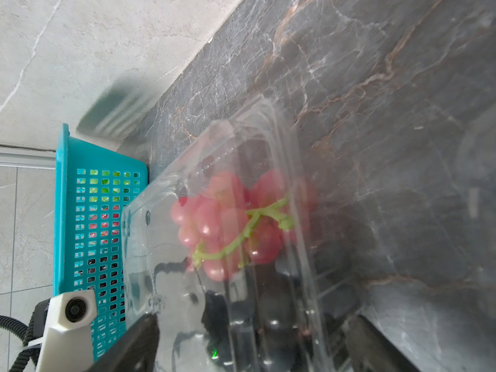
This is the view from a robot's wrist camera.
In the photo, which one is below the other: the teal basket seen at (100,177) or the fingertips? The fingertips appear below the teal basket seen at (100,177) in the photo.
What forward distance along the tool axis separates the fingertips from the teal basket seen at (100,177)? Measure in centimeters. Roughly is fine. Approximately 22 centimeters.
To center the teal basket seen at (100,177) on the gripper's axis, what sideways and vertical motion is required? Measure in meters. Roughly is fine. The gripper should go 0.20 meters left and 0.04 meters down.
